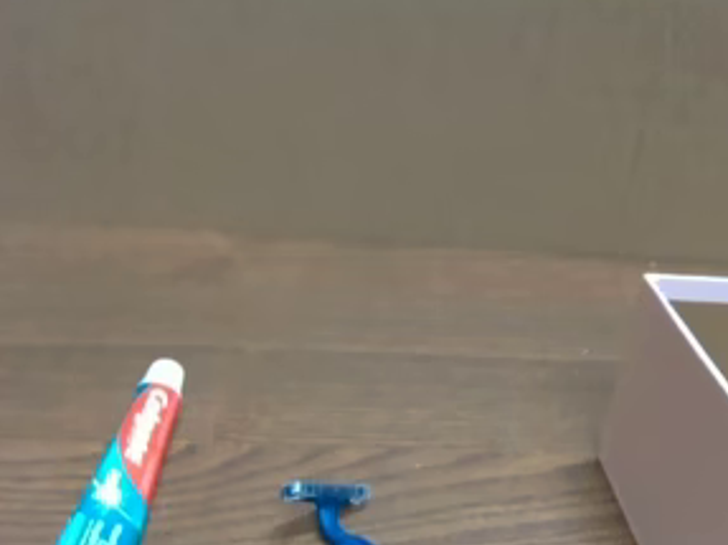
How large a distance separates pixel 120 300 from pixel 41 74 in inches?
6.40

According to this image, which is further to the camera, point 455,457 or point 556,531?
point 455,457

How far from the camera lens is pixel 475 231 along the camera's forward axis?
0.624 meters

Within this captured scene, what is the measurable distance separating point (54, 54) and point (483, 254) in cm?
30.9

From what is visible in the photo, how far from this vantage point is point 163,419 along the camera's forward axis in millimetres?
382

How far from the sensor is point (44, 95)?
0.580m

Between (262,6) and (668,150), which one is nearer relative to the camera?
(262,6)

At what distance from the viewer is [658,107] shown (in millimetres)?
581

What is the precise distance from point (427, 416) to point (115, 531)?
0.163 meters

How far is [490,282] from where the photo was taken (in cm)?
57.6

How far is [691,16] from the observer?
0.552 meters

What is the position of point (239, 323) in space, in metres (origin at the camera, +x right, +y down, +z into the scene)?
(-0.071, 0.031, 0.502)

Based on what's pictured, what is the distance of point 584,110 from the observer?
0.582 metres

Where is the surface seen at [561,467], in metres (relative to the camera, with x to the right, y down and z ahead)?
(0.097, 0.096, 0.390)

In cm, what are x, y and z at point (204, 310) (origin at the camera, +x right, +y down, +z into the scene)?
(-9.2, 2.4, 51.2)

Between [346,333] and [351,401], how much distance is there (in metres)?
0.074

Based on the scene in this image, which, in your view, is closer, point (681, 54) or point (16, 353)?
point (16, 353)

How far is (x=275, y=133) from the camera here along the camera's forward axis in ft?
1.934

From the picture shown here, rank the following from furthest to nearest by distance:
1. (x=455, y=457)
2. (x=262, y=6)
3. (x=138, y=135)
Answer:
(x=138, y=135), (x=262, y=6), (x=455, y=457)

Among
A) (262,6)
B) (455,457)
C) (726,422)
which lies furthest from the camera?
(262,6)

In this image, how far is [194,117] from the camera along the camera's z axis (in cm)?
58.6

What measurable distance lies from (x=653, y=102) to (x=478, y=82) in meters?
0.128

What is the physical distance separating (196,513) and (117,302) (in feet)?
0.647
